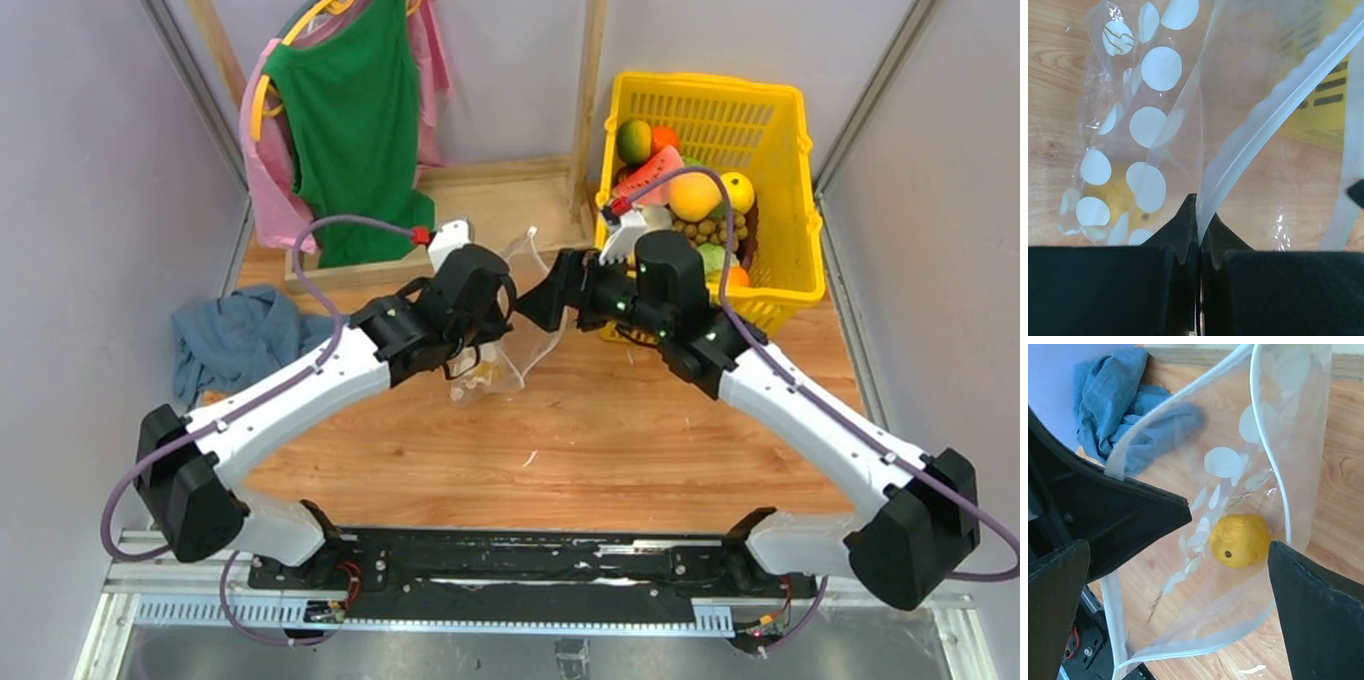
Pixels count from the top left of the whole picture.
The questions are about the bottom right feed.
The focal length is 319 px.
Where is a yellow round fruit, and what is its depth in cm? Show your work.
Location: (1239, 540)
Edge pixels: (1239, 514), (1239, 568)
Size in the image = 568 - 514 = 54 px
Real size ≈ 6.4 cm
Depth = focal length · real size / size in the image = 319 · 6.4 / 54 = 37.8 cm
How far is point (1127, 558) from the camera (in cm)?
19.7
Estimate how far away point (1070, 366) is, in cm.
65.9
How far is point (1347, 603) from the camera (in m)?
0.078
